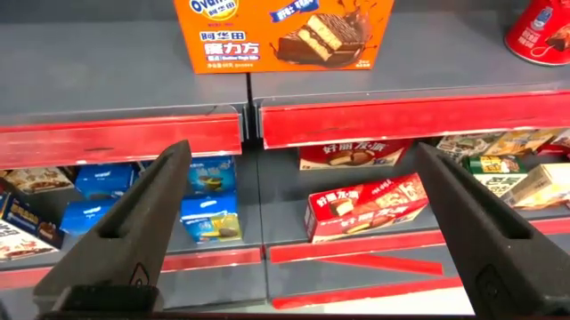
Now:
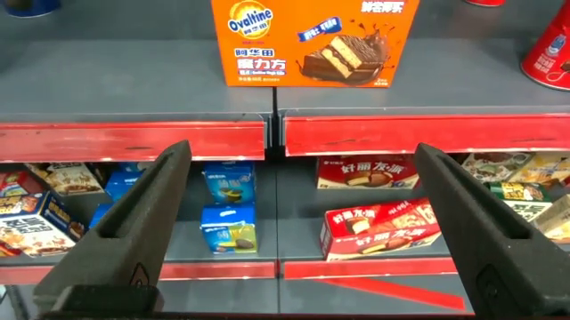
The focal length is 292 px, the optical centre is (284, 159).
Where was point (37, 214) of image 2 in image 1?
[0, 219]
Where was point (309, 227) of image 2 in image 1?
[293, 209]
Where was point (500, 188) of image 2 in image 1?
[479, 162]
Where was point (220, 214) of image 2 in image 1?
[200, 205]
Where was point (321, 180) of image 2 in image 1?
[303, 161]
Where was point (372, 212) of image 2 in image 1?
[356, 193]
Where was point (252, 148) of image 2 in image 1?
[228, 141]
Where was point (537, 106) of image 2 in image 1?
[521, 83]
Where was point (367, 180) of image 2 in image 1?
[349, 159]
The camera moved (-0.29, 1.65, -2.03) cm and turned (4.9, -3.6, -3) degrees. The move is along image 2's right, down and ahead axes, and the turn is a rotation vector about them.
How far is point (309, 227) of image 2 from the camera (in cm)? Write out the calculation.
Match in image 1: (293, 209)
Lens distortion: small
Corrected for the turn = (293, 209) rotated by (-4.9, 3.6, 3) degrees = (308, 236)
Parallax in y = 236 - 227 = 9 px, too small to triangulate
Depth ~ 64.9 cm
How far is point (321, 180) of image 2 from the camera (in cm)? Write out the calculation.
Match in image 1: (303, 161)
Lens distortion: small
Corrected for the turn = (303, 161) rotated by (-4.9, 3.6, 3) degrees = (321, 188)
Parallax in y = 188 - 180 = 8 px, too small to triangulate
Depth ~ 68.2 cm
